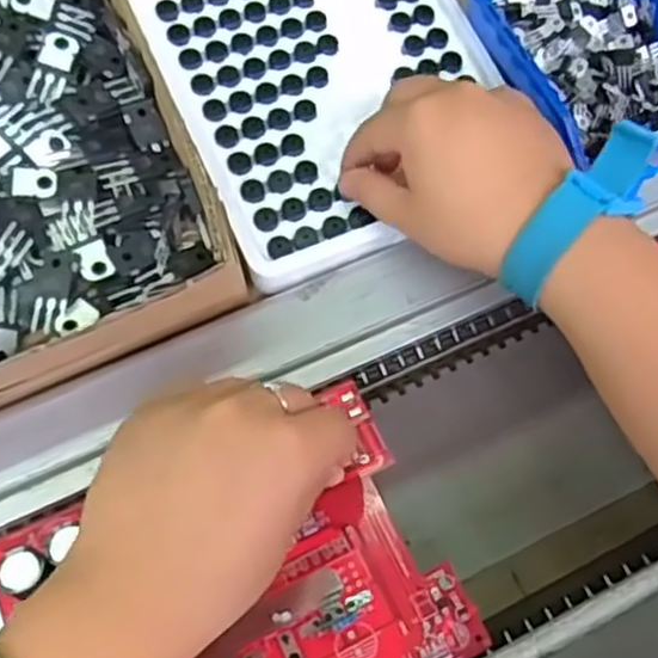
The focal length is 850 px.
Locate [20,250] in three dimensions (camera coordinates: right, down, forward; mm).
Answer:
(-121, -31, 360)

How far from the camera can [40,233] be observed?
37.1 cm

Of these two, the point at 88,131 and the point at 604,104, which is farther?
the point at 604,104

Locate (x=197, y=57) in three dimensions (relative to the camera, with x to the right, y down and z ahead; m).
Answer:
(-0.065, -0.138, 0.448)

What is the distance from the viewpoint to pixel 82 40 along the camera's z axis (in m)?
0.396

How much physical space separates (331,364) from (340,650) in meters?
0.121

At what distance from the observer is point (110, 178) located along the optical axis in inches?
14.61

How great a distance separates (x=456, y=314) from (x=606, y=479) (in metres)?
0.133

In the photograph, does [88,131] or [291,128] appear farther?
[291,128]

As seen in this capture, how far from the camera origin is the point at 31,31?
39.0 centimetres

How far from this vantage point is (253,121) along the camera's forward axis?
432mm

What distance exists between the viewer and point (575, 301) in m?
0.321

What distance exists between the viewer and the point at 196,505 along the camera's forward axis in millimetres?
272

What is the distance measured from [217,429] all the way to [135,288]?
0.323 feet

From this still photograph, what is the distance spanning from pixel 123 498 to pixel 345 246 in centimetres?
17.4

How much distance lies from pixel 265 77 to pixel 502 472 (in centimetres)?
24.1

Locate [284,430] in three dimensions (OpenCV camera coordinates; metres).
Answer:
(-0.013, 0.034, 0.284)

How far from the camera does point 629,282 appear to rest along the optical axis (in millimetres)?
308

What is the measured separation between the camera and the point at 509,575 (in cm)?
43.9

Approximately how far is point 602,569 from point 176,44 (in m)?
0.344
